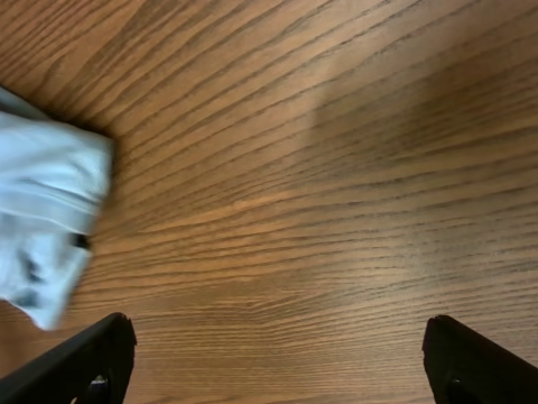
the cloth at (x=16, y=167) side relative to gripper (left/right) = left
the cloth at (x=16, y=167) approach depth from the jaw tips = 0.146 meters
